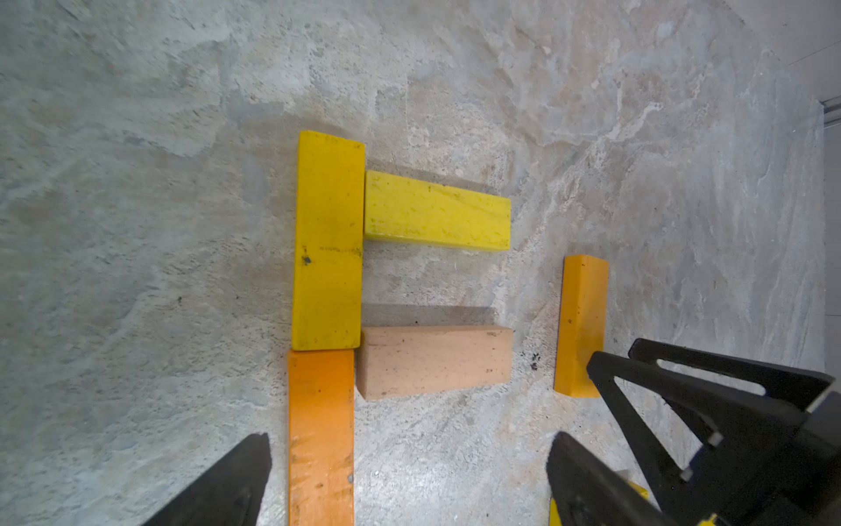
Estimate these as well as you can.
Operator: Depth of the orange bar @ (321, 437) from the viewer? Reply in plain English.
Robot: The orange bar @ (321, 437) sits 12.7 cm from the camera.
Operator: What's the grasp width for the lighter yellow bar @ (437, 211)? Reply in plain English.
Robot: To grasp the lighter yellow bar @ (437, 211), the gripper must open about 2.9 cm.
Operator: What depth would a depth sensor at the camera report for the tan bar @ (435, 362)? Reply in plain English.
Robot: From where the picture was taken, the tan bar @ (435, 362) is about 14.7 cm away.
